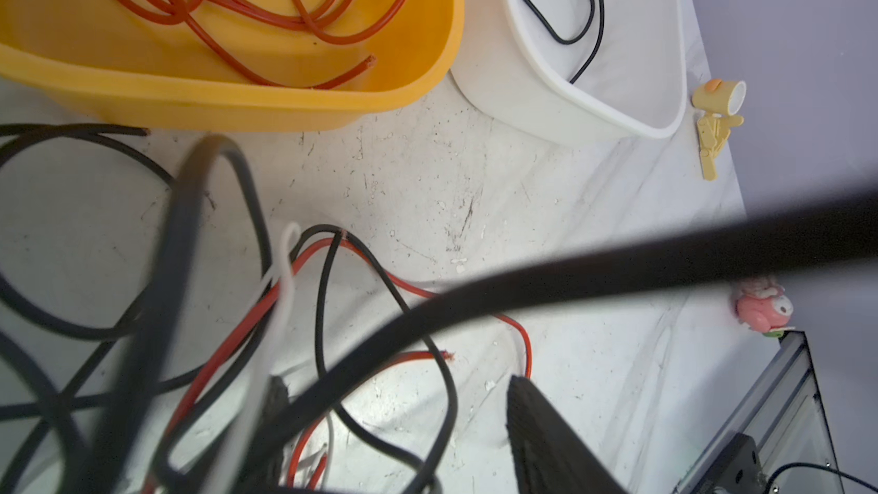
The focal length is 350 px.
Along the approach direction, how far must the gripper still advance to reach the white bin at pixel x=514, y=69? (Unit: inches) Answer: around 4.7 inches
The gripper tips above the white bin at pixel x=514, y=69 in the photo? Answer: no
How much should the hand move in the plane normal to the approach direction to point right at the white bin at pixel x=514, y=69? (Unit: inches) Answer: right: 2.2 inches and up: 2.5 inches
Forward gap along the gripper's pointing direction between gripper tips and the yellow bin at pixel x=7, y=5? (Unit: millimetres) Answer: around 76 millimetres
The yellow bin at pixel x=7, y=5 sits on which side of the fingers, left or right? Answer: left
